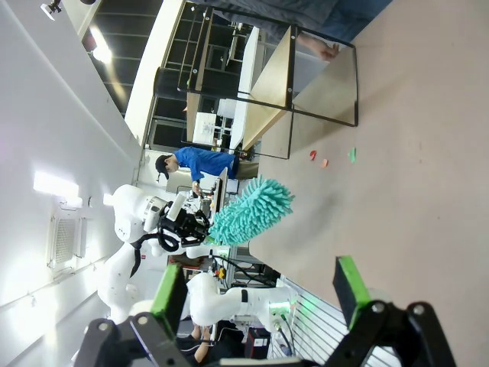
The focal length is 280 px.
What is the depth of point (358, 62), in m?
0.527
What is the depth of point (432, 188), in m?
0.315
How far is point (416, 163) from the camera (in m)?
0.351
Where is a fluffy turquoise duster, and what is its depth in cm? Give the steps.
Location: (265, 200)
Endpoints: (236, 199), (265, 229)
Span in the image = √((265 − 236)² + (229 − 199)²) = 42 px
Real span ≈ 9.6 cm
Distance from the camera = focal length × real span / span in the image = 280 × 9.6 / 42 = 64.0 cm
